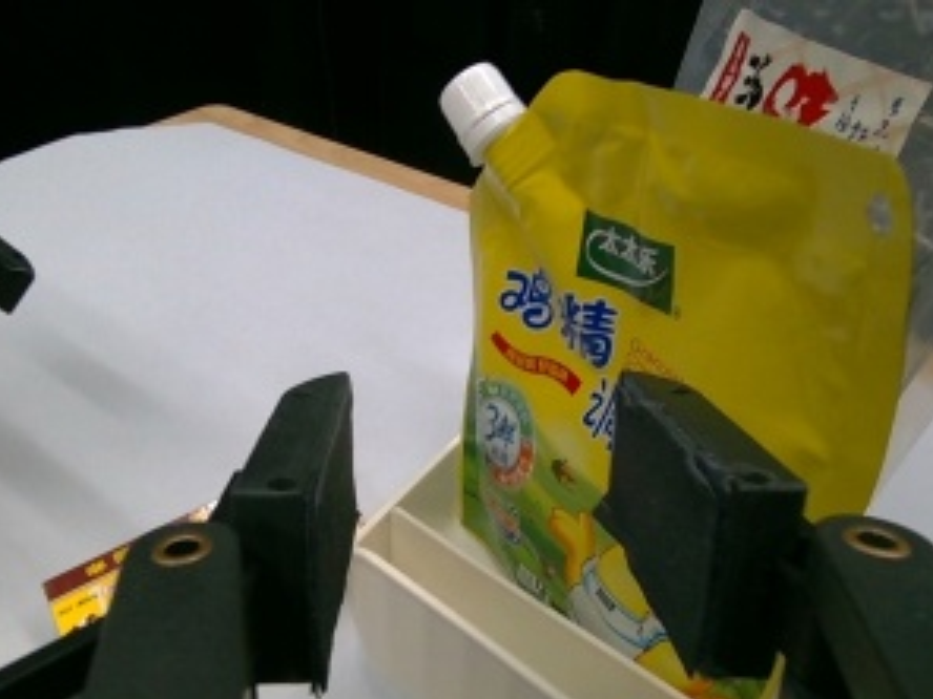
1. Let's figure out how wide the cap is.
20 millimeters
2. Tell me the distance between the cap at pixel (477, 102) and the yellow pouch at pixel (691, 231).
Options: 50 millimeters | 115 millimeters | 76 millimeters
76 millimeters
